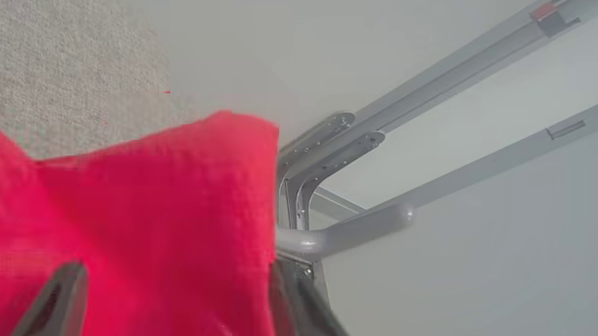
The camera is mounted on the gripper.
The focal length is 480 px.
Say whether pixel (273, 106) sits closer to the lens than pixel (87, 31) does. No
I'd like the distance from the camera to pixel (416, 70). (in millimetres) Pixel (416, 70) is at a depth of 635 mm.
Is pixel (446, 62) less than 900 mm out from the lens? Yes
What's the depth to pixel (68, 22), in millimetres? Along the camera's viewing axis, pixel (68, 22) is 195 mm out.
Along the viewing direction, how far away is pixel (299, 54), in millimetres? Relative to the camera, pixel (299, 54) sits at a depth of 590 mm.
